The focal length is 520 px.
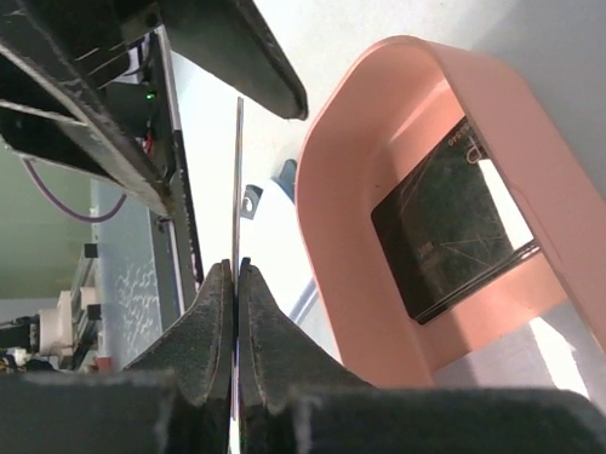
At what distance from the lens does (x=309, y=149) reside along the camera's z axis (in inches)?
9.16

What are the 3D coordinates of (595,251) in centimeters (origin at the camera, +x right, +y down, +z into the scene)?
(7.6, 0.6, 14.6)

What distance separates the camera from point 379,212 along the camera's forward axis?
0.245 meters

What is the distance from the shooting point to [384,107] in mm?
224

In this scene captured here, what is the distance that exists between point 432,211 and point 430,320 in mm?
44

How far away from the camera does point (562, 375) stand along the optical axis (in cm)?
17.3

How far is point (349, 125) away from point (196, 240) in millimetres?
290

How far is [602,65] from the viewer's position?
0.552 ft

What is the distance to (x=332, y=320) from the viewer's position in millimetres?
213

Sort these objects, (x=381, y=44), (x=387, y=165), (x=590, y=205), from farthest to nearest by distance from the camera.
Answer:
(x=387, y=165) > (x=381, y=44) > (x=590, y=205)

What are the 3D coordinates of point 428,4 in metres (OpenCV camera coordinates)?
(0.054, -0.096, 0.230)

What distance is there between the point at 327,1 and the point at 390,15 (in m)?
0.061

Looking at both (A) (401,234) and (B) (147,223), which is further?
(B) (147,223)

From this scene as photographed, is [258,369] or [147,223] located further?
[147,223]

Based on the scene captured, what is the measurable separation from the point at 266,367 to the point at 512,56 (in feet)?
0.540

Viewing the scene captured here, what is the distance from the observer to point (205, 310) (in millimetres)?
103

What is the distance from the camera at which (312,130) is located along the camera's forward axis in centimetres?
22.7

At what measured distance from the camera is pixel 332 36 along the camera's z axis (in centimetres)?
29.4

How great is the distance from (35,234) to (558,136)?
1.921 metres

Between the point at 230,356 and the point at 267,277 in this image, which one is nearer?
the point at 230,356

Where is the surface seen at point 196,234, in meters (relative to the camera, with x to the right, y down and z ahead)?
(-0.101, 0.007, 0.488)

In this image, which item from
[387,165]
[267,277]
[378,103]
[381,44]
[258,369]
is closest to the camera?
[258,369]

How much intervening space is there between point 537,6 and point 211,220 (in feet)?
1.050
